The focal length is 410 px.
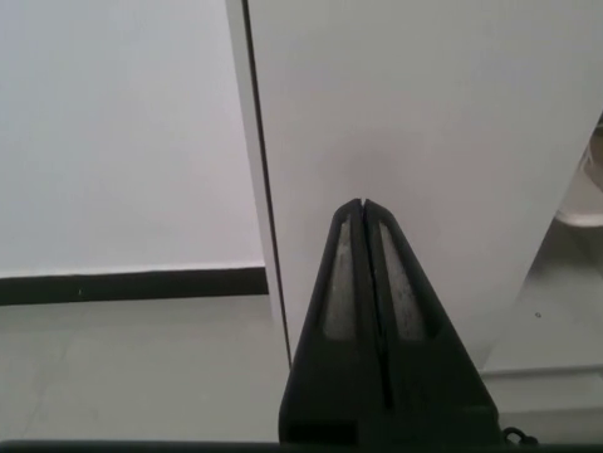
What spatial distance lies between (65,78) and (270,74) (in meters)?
0.361

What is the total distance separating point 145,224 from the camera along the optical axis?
605mm

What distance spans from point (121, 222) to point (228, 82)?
268 millimetres

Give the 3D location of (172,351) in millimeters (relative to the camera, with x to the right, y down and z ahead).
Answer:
(-191, 187, 625)

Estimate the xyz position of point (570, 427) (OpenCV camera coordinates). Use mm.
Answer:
(354, 264, 511)

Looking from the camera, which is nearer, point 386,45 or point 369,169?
point 386,45

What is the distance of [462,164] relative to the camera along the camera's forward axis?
0.837 feet

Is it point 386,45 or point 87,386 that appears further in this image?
point 87,386

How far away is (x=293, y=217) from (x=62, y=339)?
1.811ft

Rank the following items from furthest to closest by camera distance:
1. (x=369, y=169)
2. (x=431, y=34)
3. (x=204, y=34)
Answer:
(x=204, y=34), (x=369, y=169), (x=431, y=34)

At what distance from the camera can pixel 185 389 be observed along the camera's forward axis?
58.2cm

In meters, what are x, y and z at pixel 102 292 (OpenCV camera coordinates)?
(-0.318, 0.106, 0.681)

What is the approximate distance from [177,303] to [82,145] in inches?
11.29

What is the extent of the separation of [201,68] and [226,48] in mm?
36

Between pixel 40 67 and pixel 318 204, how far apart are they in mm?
380

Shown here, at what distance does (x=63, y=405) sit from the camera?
57.9cm

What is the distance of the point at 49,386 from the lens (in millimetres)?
600

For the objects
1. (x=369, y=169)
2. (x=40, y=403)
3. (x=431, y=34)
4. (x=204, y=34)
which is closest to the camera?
(x=431, y=34)

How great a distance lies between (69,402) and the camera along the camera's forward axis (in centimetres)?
58.3

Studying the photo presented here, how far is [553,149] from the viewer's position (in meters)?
0.251

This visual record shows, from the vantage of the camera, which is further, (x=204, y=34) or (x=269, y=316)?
(x=269, y=316)

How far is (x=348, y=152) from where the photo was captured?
0.807 ft

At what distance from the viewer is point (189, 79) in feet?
1.529
